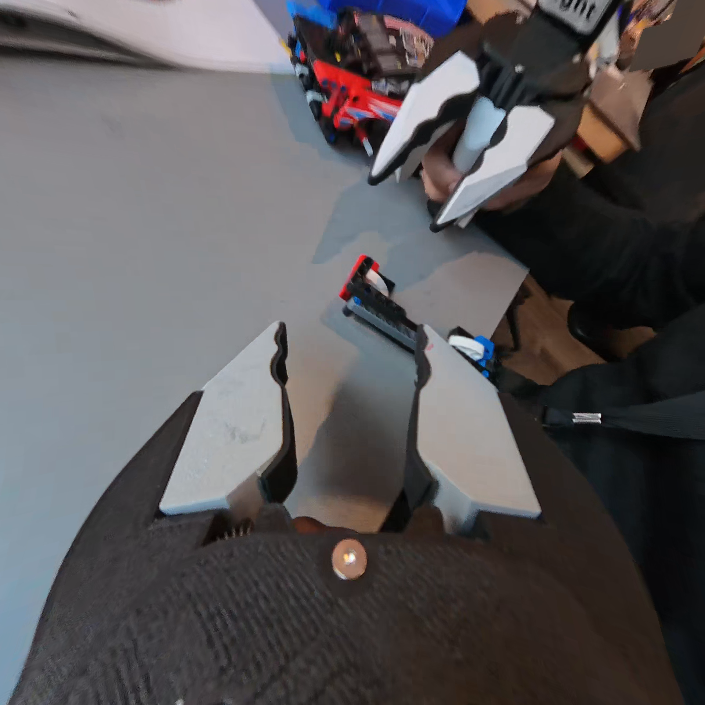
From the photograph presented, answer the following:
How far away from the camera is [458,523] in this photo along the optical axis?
0.217ft

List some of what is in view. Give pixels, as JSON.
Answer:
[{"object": "blue bin", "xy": [400, 15]}]

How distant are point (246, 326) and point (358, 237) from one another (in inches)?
4.85

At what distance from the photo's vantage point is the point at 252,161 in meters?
0.22

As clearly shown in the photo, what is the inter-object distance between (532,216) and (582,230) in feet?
0.18

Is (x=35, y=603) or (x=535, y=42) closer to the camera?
(x=35, y=603)

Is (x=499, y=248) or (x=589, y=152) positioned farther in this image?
(x=589, y=152)

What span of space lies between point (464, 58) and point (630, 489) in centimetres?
28.3

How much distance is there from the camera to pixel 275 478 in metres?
0.07

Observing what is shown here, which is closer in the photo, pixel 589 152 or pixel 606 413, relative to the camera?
pixel 606 413

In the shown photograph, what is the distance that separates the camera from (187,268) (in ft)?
0.54

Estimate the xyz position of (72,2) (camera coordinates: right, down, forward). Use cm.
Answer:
(-16.8, -21.1, 17.8)

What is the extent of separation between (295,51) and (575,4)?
211mm

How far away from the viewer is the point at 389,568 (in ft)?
0.16

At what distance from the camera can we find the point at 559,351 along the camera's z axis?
5.192ft

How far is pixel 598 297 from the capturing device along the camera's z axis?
0.35m

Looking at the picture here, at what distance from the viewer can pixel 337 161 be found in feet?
0.86

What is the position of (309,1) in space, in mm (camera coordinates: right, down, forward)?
(-51, -422, 355)
